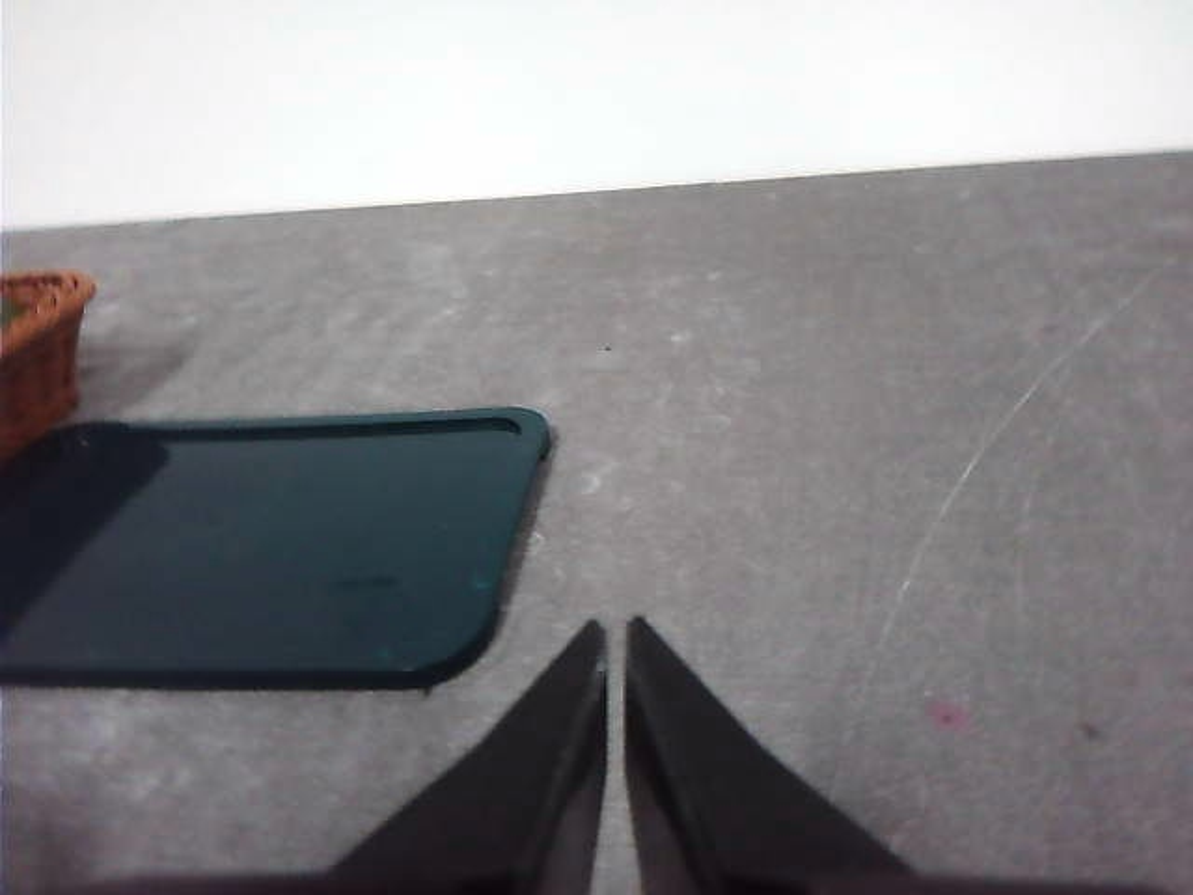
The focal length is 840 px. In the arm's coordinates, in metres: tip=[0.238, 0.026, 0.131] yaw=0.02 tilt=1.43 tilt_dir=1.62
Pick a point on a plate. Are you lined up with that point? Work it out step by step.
Plate: pixel (261, 550)
Spot straight below the gripper: below the picture
Gap right in the picture ≈ -0.160 m
Gap up in the picture ≈ 0.183 m
Picture right, in the arm's axes = (cos(yaw), sin(yaw)) = (cos(0.02), sin(0.02)) = (1.000, 0.020)
Picture up, in the arm's axes = (-sin(yaw), cos(yaw)) = (-0.020, 1.000)
Move = gap right · picture right + gap up · picture up = -0.160 · (1.000, 0.020) + 0.183 · (-0.020, 1.000) = (-0.164, 0.180) m
Goal = tip + move = (0.238, 0.026) + (-0.164, 0.180) = (0.074, 0.206) m
Distance to move = √((-0.164)² + 0.180²) = 0.244 m
Lined up (within 0.02 m)? 0.244 ≥ 0.02, so no
